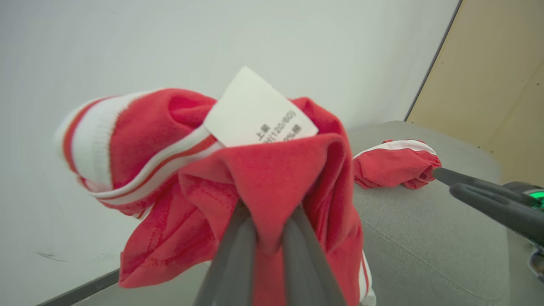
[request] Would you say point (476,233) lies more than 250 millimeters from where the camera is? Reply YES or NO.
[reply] YES
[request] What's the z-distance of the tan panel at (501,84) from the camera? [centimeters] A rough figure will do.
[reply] 115 centimeters.
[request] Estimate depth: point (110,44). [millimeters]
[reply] That's 291 millimeters.
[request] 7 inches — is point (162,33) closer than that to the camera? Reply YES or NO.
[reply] NO
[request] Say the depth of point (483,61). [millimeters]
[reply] Roughly 1186 millimeters from the viewpoint.
